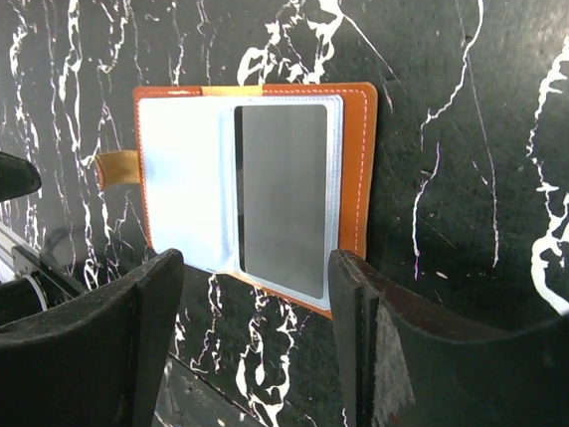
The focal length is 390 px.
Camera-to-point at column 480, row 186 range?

~136 millimeters

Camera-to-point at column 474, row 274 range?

~143 millimeters

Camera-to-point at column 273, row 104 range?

~172 millimeters

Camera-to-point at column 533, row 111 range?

~122 millimeters

